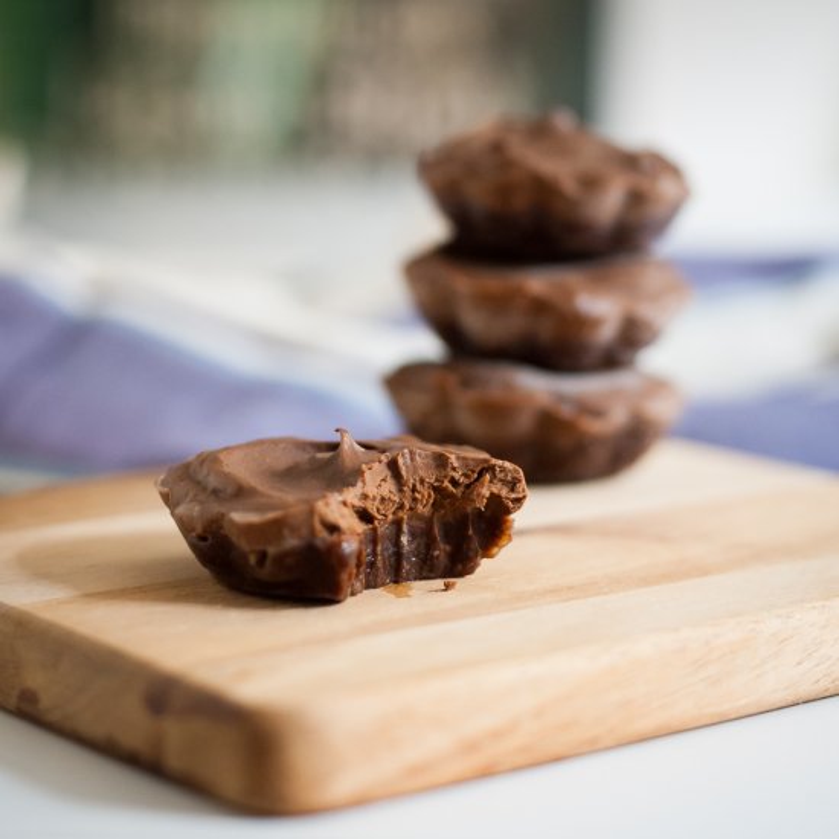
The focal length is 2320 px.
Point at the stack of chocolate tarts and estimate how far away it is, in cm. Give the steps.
Position in the image: (546, 299)
Opposite edges: (537, 479), (552, 116)
Span in the image = sqrt((552 - 537)^2 + (479 - 116)^2) = 363 px
Real span: about 8.0 cm
Depth = focal length * real span / span in the image = 2320 * 8.0 / 363 = 51.1 cm
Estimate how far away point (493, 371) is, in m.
0.511
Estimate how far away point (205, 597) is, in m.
0.406
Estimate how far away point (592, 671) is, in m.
0.378
